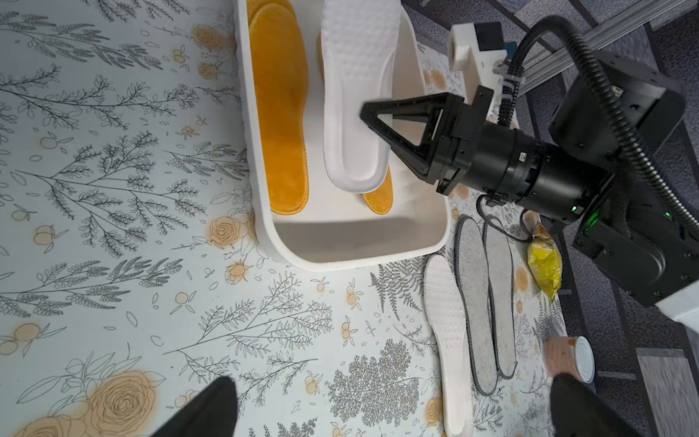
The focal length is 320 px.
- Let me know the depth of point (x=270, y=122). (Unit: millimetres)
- 355 millimetres
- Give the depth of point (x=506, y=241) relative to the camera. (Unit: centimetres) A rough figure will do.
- 59 centimetres
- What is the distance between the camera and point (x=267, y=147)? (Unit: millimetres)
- 348 millimetres
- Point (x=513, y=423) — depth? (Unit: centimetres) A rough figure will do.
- 50 centimetres
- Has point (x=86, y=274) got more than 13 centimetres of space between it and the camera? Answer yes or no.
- yes
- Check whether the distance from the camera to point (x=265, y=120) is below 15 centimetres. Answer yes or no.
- no
